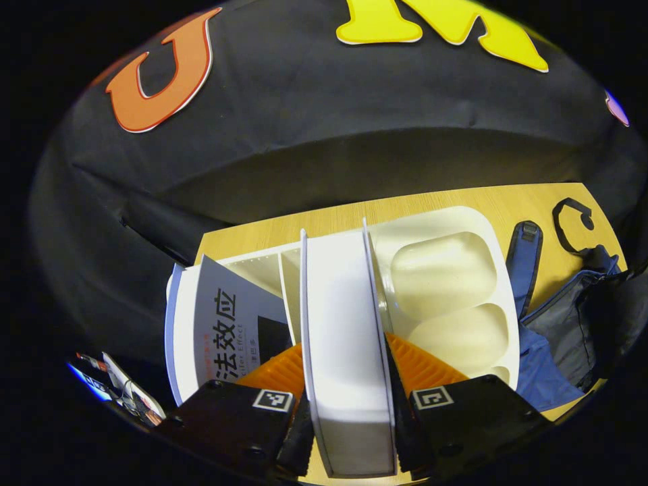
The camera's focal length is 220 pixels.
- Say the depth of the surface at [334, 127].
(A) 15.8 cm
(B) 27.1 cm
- (B) 27.1 cm
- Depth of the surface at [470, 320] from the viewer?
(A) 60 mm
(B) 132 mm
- (B) 132 mm
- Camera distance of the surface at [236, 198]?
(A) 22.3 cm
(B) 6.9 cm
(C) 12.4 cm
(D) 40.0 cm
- (D) 40.0 cm
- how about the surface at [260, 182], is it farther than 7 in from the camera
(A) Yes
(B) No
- (A) Yes
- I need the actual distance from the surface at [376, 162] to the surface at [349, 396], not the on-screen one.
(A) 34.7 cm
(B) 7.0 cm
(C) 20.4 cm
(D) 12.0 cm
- (A) 34.7 cm
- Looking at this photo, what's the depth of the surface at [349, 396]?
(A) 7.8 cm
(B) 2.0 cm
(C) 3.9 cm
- (A) 7.8 cm
